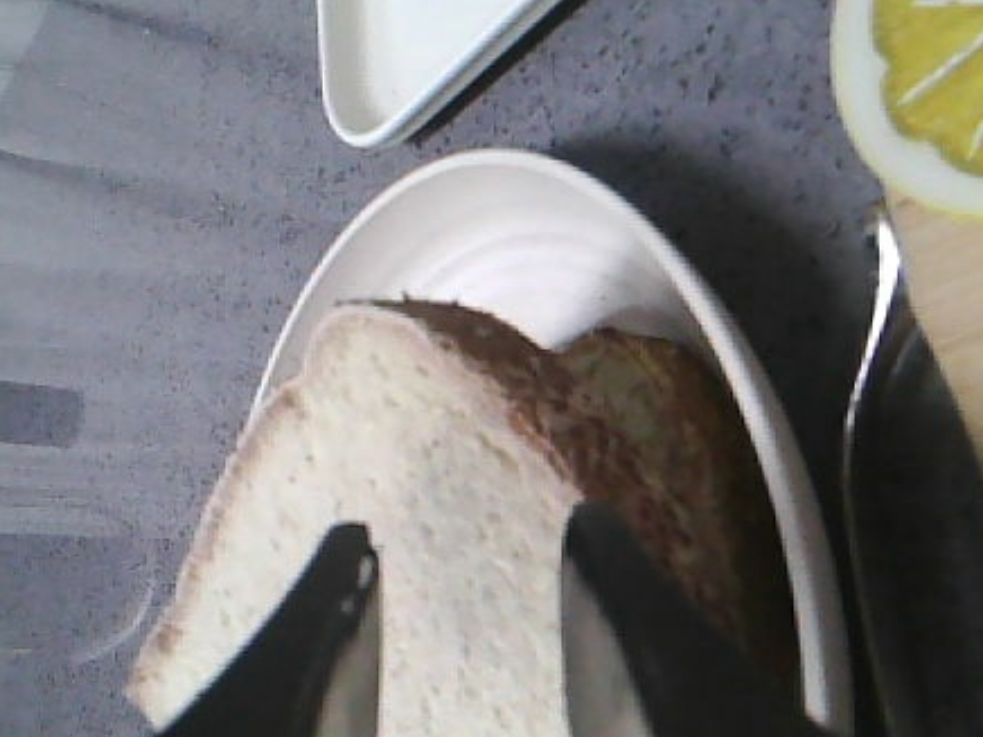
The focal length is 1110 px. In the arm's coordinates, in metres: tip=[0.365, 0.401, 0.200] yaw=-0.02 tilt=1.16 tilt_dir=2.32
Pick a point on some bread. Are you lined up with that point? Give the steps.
Bread: pixel (427, 424)
Going straight down, the gripper lands at: (818, 615)
Offset right in the image ≈ -0.044 m
Offset up in the image ≈ 0.031 m
Image right, in the arm's axes = (cos(yaw), sin(yaw)) = (cos(-0.02), sin(-0.02)) = (1.000, -0.020)
Image up, in the arm's axes = (-sin(yaw), cos(yaw)) = (0.020, 1.000)
Move = offset right · image right + offset up · image up = -0.044 · (1.000, -0.020) + 0.031 · (0.020, 1.000) = (-0.043, 0.032) m
Target = tip + move = (0.365, 0.401) + (-0.043, 0.032) = (0.322, 0.433) m
Length of the move = √((-0.043)² + 0.032²) = 0.054 m
Lined up (within 0.02 m)? 0.054 ≥ 0.02, so no
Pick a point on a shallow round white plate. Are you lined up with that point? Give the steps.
Shallow round white plate: pixel (512, 233)
Going straight down, the gripper lands at: (818, 615)
Offset right in the image ≈ -0.076 m
Offset up in the image ≈ 0.084 m
Image right, in the arm's axes = (cos(yaw), sin(yaw)) = (cos(-0.02), sin(-0.02)) = (1.000, -0.020)
Image up, in the arm's axes = (-sin(yaw), cos(yaw)) = (0.020, 1.000)
Move = offset right · image right + offset up · image up = -0.076 · (1.000, -0.020) + 0.084 · (0.020, 1.000) = (-0.074, 0.086) m
Target = tip + move = (0.365, 0.401) + (-0.074, 0.086) = (0.291, 0.487) m
Length of the move = √((-0.074)² + 0.086²) = 0.113 m
Lined up (within 0.02 m)? 0.113 ≥ 0.02, so no
